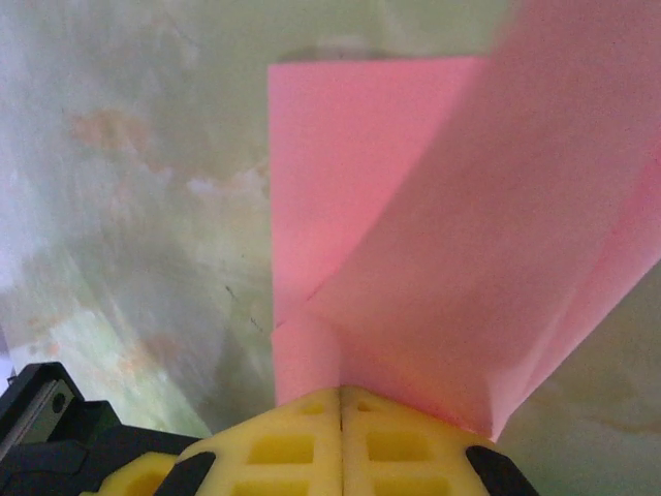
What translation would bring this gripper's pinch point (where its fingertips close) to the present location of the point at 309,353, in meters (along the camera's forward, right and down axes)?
(0.007, -0.008, -0.010)

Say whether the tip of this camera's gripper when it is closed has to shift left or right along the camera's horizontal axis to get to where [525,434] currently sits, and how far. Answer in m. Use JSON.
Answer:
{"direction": "right", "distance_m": 0.031}

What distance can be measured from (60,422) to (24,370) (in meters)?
0.021

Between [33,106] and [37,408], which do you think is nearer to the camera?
[37,408]

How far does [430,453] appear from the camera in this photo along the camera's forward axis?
0.065 meters

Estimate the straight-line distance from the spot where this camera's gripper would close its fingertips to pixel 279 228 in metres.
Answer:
0.044

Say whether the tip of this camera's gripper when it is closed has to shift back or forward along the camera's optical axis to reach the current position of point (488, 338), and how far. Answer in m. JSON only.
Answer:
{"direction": "back", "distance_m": 0.025}

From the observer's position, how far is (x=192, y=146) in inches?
4.48

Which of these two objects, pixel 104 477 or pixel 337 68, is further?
pixel 104 477

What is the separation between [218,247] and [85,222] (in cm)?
11.4

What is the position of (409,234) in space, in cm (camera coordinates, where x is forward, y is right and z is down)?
(7.2, 1.4, -0.3)

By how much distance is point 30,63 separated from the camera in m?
0.190

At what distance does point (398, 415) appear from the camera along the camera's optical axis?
7.5 cm

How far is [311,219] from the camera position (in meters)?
0.089

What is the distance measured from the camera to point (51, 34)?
0.540 feet

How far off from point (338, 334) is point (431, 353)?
23 millimetres

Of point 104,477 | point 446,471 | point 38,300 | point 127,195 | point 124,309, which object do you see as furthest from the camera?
point 38,300

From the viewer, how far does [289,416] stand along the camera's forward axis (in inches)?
2.96

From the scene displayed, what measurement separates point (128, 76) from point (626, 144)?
0.449ft

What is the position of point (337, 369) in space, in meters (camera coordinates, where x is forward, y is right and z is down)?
(0.095, 0.001, 0.028)

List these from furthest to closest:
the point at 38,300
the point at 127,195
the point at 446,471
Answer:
1. the point at 38,300
2. the point at 127,195
3. the point at 446,471

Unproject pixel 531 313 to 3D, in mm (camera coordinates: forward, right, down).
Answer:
(62, 31, 10)

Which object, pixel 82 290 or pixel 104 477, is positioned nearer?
pixel 104 477

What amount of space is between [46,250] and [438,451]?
27.6cm

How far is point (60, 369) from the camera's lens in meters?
0.134

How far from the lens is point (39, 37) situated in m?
0.173
